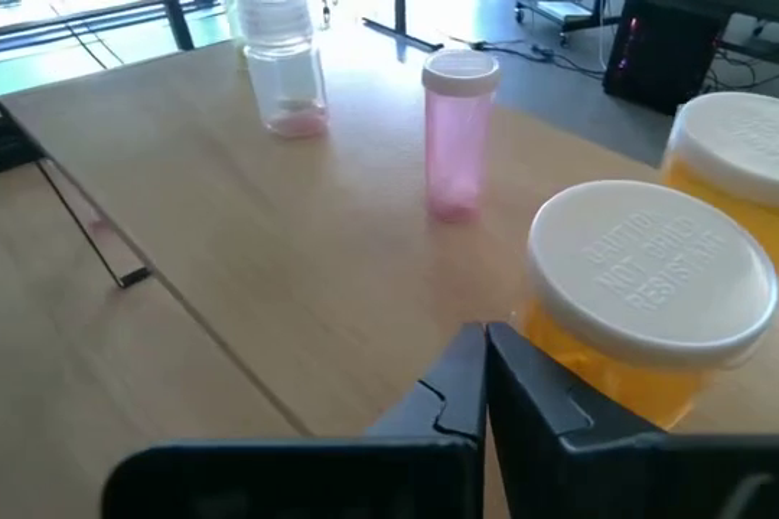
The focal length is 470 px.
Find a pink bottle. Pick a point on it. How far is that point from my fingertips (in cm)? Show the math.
Where the fingertips would meet: at (492, 340), depth: about 10.9 cm
Pink bottle: at (456, 133), depth: about 16.5 cm
Ahead = object depth - fingertip depth = 16.5 - 10.9 = 5.6 cm
Right of the fingertips: about -0.7 cm
Down from the fingertips: about -6.4 cm
Total distance = sqrt(ahead^2 + right^2 + down^2) = sqrt(5.6^2 + (-0.7)^2 + (-6.4)^2) = 8.5 cm
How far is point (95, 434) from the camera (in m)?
0.271
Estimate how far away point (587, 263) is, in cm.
9.1
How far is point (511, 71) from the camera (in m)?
2.766
